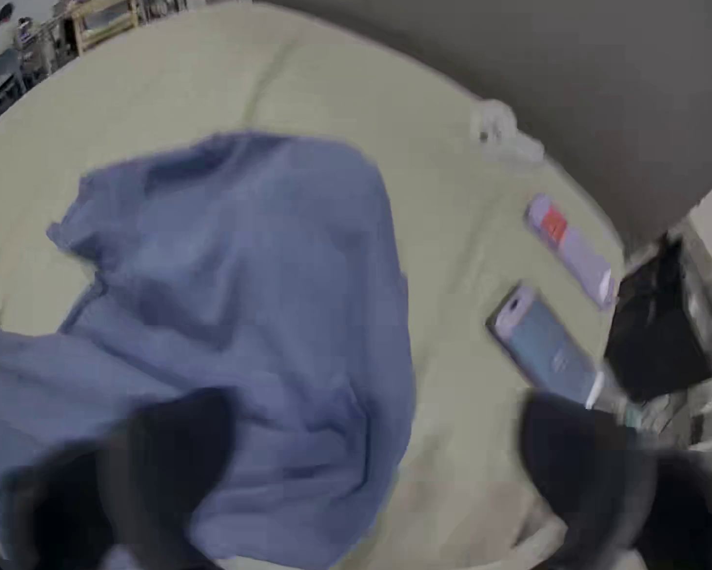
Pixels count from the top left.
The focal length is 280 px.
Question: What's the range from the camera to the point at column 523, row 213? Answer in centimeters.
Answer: 30.2 cm

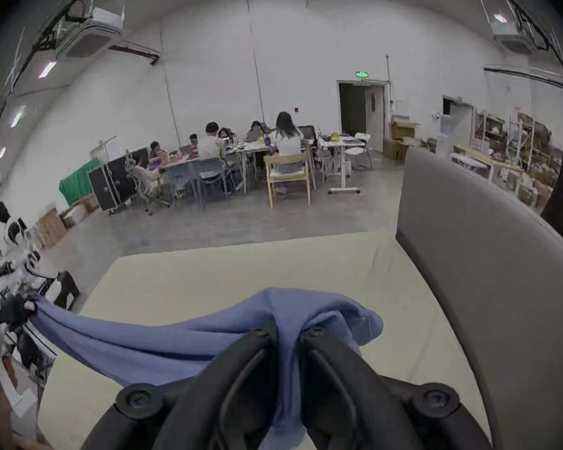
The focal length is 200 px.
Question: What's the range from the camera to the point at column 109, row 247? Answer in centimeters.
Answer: 249.5 cm

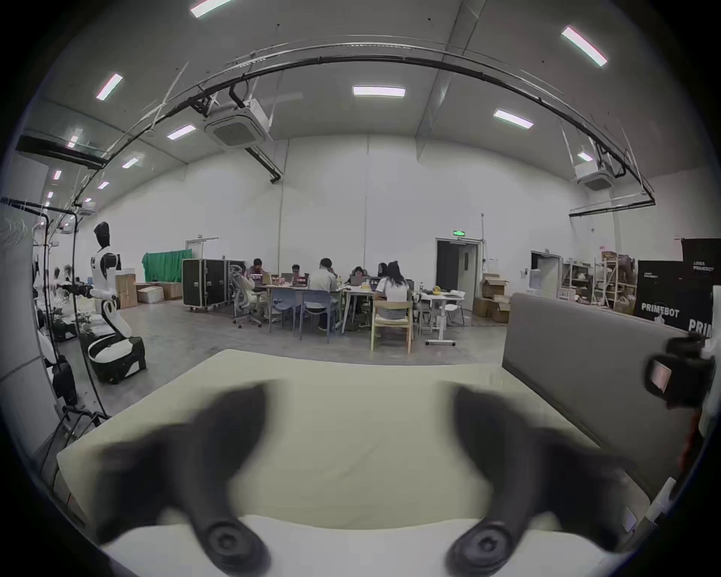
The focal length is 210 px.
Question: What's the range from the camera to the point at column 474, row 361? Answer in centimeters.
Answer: 243.8 cm

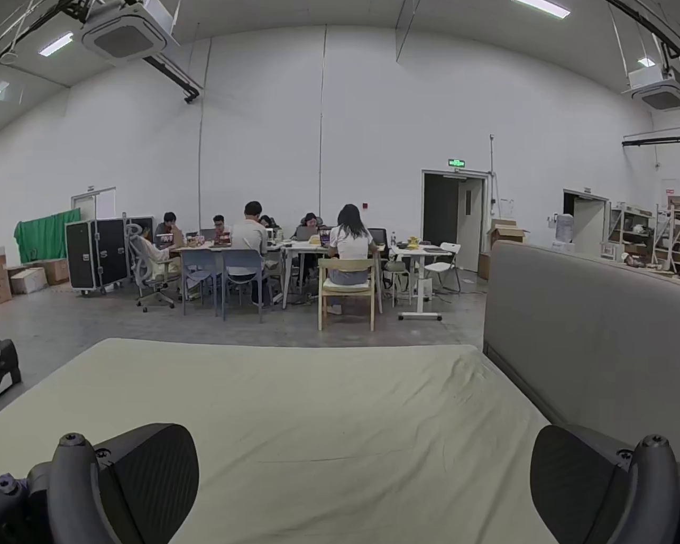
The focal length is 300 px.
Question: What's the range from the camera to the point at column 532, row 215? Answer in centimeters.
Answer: 587.9 cm

